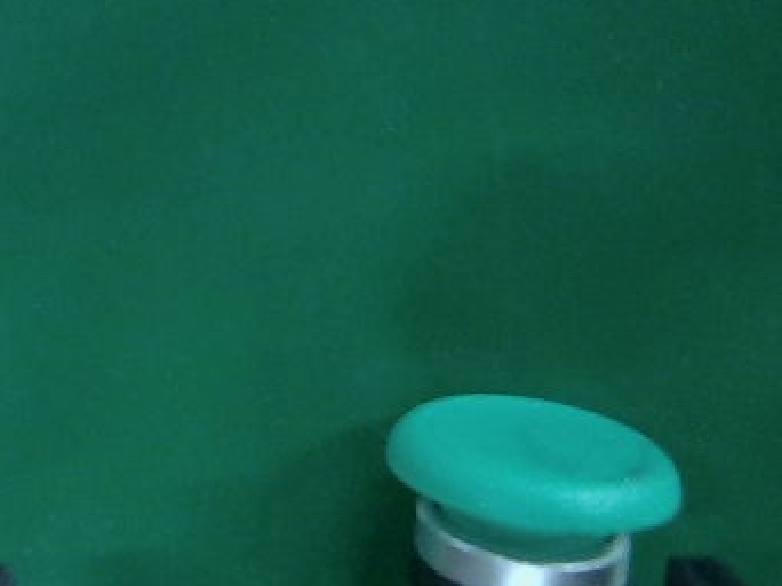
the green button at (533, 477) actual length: 3.8 centimetres
